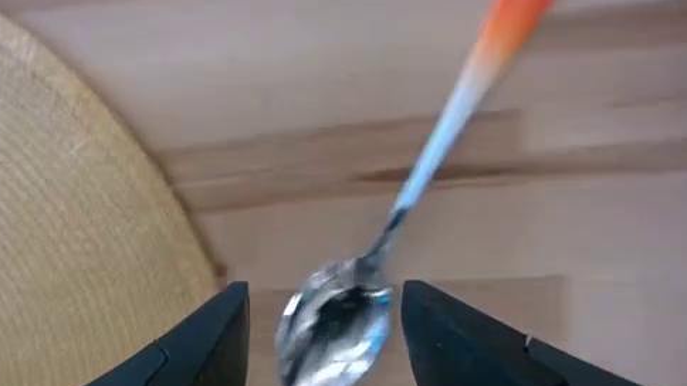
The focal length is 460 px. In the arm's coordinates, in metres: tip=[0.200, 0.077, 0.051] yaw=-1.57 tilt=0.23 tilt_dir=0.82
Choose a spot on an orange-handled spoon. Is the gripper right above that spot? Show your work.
Orange-handled spoon: at (330, 339)
Where the gripper would land: (352, 237)
Error right in the image ≈ -0.007 m
Error up in the image ≈ -0.038 m
Image right, in the arm's axes = (cos(yaw), sin(yaw)) = (cos(-1.57), sin(-1.57)) = (0.001, -1.000)
Image up, in the arm's axes = (-sin(yaw), cos(yaw)) = (1.000, 0.001)
Move = error right × image right + error up × image up = -0.007 × (0.001, -1.000) + (-0.038) × (1.000, 0.001) = (-0.038, 0.007) m
Target = tip + move = (0.200, 0.077) + (-0.038, 0.007) = (0.162, 0.084) m
Length of the move = √((-0.038)² + 0.007²) = 0.039 m
Lined up (within 0.02 m)? 0.039 ≥ 0.02, so no
